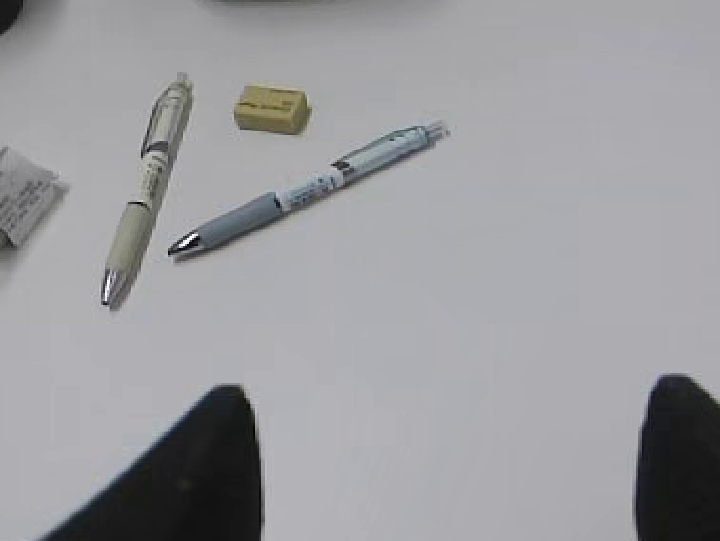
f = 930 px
Operator: Suppose someone pokes the white pen at (159, 151) so it slides right in the picture; does it go toward the centre or away from the centre of the frame?
Robot: toward the centre
Operator: A lid slides in horizontally and hides the white pen at (159, 151) only after hiding the pale blue pen at (404, 141). From which side of the image does it enter: left or right?
Robot: right
Operator: Splitting the picture with one vertical line so the yellow eraser block at (263, 107) and the pale blue pen at (404, 141) land on different sides, which side gets the pale blue pen at (404, 141): left or right?
Robot: right
Operator: For 'the gripper does not have the yellow eraser block at (263, 107) on its ___ side' to be accurate in the camera view, which word goes in the blank, left or right?
Robot: right
